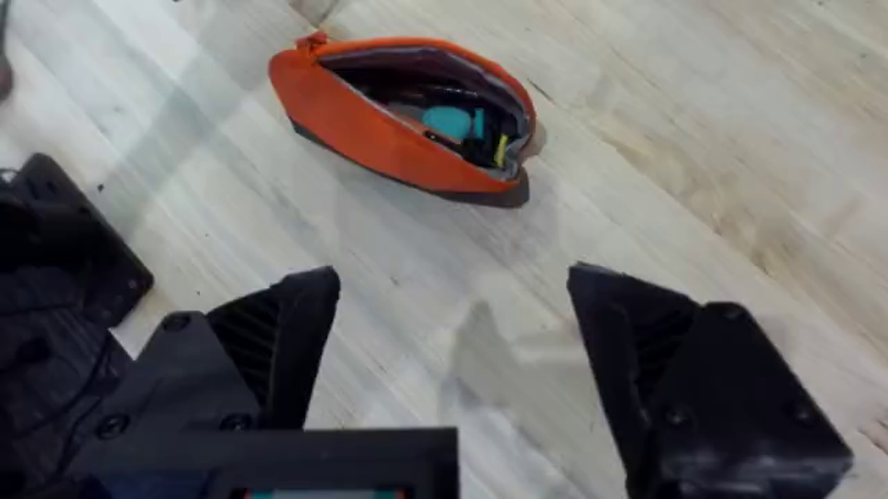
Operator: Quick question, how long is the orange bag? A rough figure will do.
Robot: 21cm.
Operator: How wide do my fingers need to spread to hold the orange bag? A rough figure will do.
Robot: 11cm.
